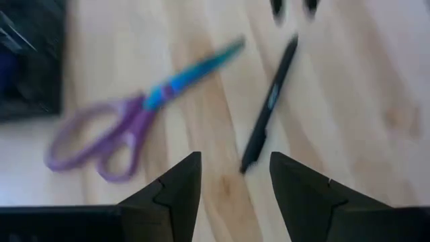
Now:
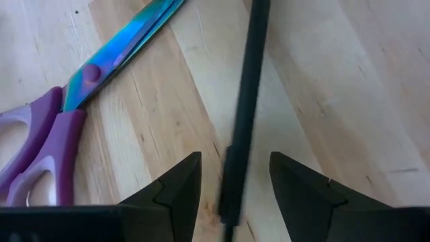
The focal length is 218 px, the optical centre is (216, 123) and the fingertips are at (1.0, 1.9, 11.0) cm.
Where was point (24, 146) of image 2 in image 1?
[115, 125]
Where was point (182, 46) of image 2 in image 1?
[224, 85]
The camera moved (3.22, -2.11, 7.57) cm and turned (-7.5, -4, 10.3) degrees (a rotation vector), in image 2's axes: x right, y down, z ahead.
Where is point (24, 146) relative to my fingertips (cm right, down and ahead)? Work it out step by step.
Same point in image 1: (115, 125)
Lens distortion: small
Without the rotation = (115, 125) rotated by (7.5, 4, -10.3) degrees = (132, 113)
Disparity in x = 132 − 24 = 108 px
Pixels from centre = 132 − 216 = -84 px
Depth = (focal length × move right − pixels from centre × move ahead) / disparity = (218 × 3.22 − (-84) × 7.57) / 108 = (701.96 − (-635.88)) / 108 = 1337.84 / 108 = 12.4 cm
Right of the camera ≈ -11.1 cm
Down from the camera ≈ 1.4 cm
Offset = (right, down, depth) − fingertips = (-11.1, 1.4, 12.4) − (1.0, 1.9, 11.0) = (-12.1, -0.5, 1.4) cm
Between the fingers? no
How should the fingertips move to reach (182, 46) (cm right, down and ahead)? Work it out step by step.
Same point in image 1: (224, 85)
Lens distortion: small
Without the rotation = (224, 85) rotated by (7.5, 4, -10.3) degrees = (230, 52)
Disparity in x = 230 − 182 = 48 px
Pixels from centre = 230 − 216 = 14 px
Depth = (focal length × move right − pixels from centre × move ahead) / disparity = (218 × 3.22 − 14 × 7.57) / 48 = (701.96 − 105.98) / 48 = 595.98 / 48 = 12.4 cm
Right of the camera = (x − centre x) × depth / focal length = (182 − 216) × 12.4 / 218 = -1.9 cm
Down from the camera = (y − centre y) × depth / focal length = (46 − 123) × 12.4 / 218 = -4.4 cm
Offset = (right, down, depth) − fingertips = (-1.9, -4.4, 12.4) − (1.0, 1.9, 11.0) = (-2.9, -6.3, 1.4) cm
Between the fingers? no
